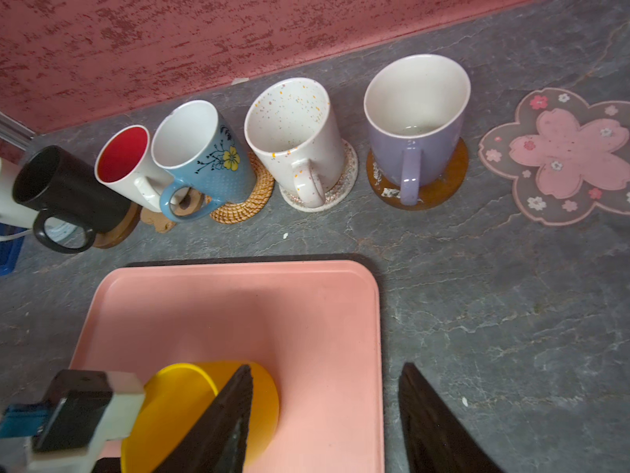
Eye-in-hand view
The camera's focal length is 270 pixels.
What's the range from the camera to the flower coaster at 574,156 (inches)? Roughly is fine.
Around 10 in.

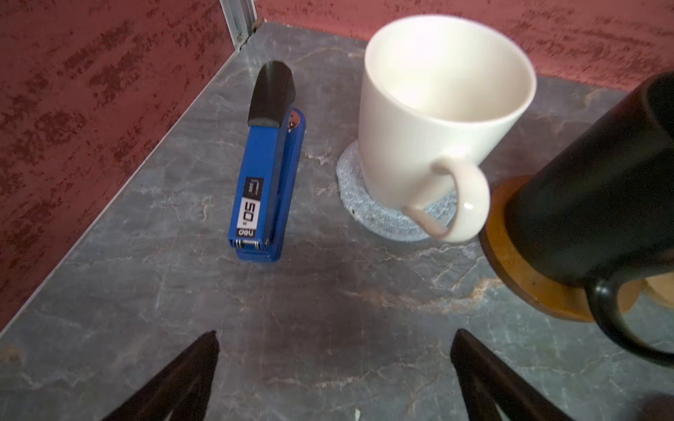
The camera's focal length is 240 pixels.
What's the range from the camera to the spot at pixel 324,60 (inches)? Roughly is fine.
Around 12 in.

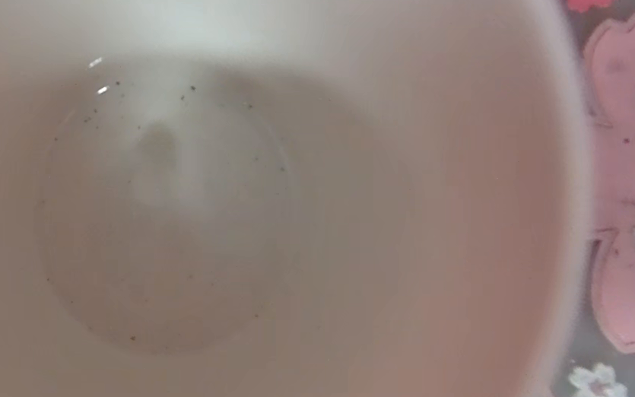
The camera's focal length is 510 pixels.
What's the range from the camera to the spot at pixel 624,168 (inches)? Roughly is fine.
Around 8 in.

